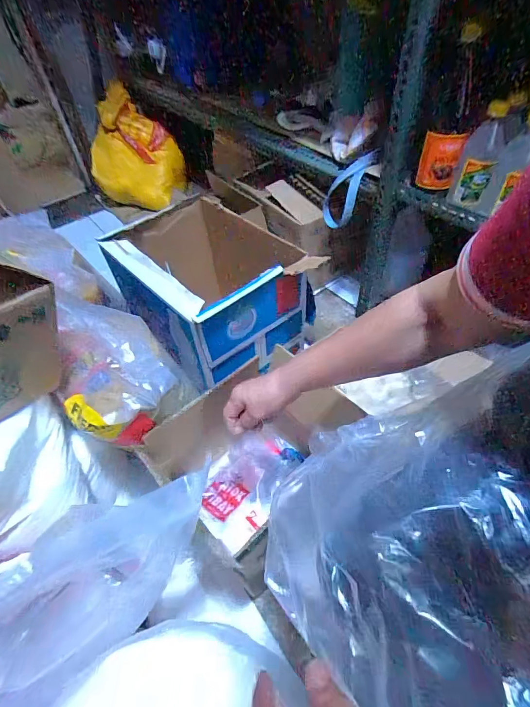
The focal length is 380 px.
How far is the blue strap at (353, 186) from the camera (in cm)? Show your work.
Endpoints: (369, 151), (332, 229)
Physical size ≈ 20.4 cm
Apparent size = √((369 - 332)² + (229 - 151)²) = 86 px
Depth = focal length × physical size / apparent size = 380 × 20.4 / 86 = 90.1 cm
